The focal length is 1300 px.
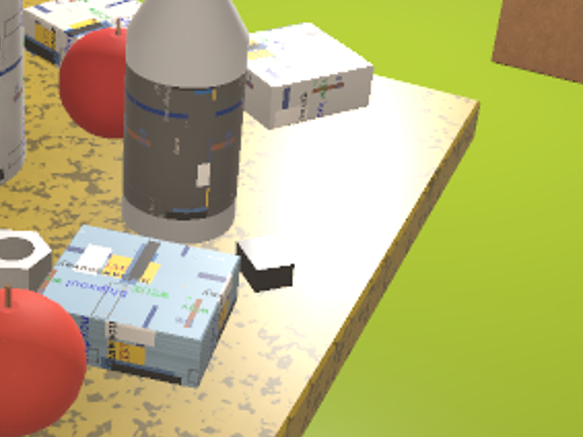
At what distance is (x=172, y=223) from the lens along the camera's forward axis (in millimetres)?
663

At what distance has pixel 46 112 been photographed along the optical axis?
30.57 inches

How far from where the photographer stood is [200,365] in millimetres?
570

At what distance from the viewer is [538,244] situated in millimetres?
1905

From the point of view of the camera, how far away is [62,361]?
0.516 m

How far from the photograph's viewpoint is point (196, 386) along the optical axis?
1.880 feet

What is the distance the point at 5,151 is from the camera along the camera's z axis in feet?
2.246
